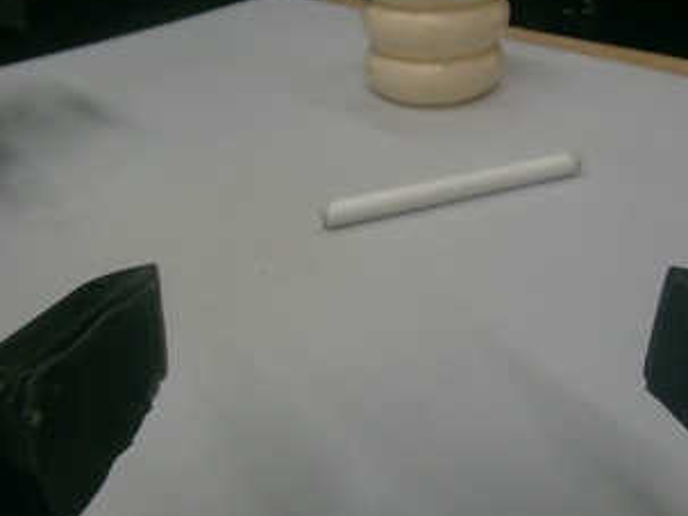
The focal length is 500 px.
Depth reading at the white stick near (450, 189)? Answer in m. 0.259
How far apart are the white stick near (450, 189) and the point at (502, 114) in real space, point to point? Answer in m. 0.118
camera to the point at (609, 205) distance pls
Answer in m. 0.254
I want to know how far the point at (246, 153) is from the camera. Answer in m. 0.325
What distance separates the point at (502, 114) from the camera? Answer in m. 0.342
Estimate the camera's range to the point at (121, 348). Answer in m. 0.074
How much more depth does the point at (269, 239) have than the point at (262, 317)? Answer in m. 0.041
